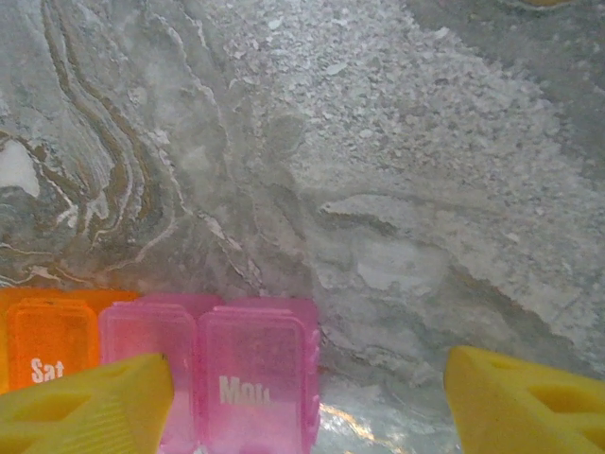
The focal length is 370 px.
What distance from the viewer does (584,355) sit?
0.096 m

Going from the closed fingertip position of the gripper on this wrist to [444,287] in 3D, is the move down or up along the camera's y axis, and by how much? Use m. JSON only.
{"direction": "up", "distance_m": 0.019}

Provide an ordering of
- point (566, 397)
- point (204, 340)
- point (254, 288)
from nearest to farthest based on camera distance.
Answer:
point (566, 397) → point (204, 340) → point (254, 288)

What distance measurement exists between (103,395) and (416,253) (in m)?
0.081

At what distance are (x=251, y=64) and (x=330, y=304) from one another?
7.5 cm

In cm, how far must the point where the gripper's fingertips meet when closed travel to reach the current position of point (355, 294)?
2.5

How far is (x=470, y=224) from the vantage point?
10.0 cm

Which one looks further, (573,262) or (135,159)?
(135,159)

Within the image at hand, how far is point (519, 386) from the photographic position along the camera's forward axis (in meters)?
0.069

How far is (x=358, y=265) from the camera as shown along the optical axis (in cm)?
10.6

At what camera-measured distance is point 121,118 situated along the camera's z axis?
11.9 centimetres

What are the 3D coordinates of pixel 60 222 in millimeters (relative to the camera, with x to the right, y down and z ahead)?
(-83, -2, 125)

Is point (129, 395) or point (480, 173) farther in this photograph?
point (480, 173)

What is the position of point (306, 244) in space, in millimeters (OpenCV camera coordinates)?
(1, 5, 109)

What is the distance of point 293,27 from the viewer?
0.350 ft

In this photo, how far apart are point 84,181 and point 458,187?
11.8cm

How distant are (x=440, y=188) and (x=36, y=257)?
135mm

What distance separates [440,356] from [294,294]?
4.5cm

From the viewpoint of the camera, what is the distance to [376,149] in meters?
0.104

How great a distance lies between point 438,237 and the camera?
102mm

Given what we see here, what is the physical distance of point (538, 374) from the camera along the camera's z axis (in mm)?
74

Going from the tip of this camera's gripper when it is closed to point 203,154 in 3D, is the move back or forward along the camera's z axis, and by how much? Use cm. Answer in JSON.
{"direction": "forward", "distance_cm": 2.1}

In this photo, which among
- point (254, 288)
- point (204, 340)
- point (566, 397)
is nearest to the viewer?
point (566, 397)

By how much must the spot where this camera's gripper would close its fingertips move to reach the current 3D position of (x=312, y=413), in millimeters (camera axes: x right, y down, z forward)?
(1, 12, 0)

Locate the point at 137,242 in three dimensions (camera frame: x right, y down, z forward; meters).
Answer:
(-0.054, 0.005, 0.120)

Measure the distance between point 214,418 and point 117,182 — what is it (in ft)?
0.258
